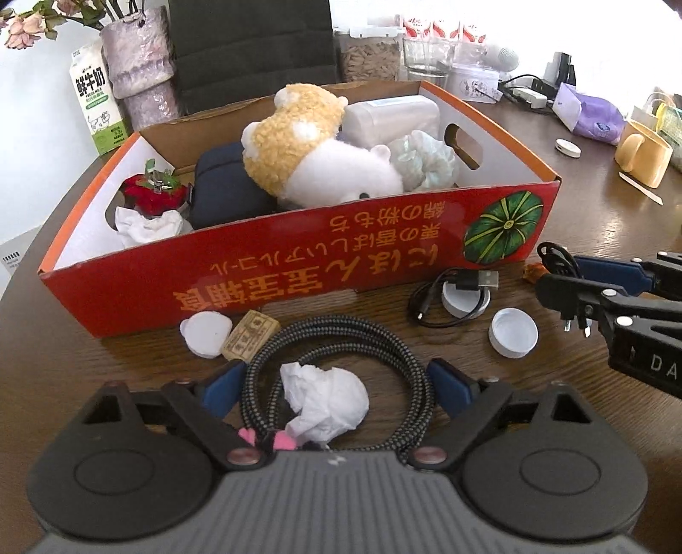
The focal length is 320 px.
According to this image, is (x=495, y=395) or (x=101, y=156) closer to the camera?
(x=495, y=395)

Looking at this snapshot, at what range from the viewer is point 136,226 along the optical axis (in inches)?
8.47

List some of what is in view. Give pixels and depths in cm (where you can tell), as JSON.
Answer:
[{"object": "red box", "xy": [298, 277], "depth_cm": 17.4}, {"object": "braided cable coil", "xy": [341, 344]}]

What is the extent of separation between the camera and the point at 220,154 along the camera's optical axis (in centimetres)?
27.5

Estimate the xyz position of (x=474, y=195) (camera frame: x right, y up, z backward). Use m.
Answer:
(0.071, 0.047, -0.150)

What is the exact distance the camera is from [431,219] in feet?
0.52

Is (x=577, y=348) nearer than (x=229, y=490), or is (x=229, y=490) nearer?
(x=229, y=490)

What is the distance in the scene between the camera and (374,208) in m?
0.15

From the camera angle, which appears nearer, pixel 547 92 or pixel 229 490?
pixel 229 490

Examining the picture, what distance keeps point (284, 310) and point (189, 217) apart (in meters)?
0.12

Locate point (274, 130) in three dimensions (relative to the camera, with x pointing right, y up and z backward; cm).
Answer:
(-4.3, 10.4, -19.4)

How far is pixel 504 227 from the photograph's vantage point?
0.17 m

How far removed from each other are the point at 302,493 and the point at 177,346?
16.2 centimetres

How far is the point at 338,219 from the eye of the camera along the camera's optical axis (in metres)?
0.15

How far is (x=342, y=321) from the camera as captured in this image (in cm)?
16.4

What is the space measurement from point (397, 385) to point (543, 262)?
0.11 m

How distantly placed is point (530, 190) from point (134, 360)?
0.876 feet

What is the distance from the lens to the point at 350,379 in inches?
5.65
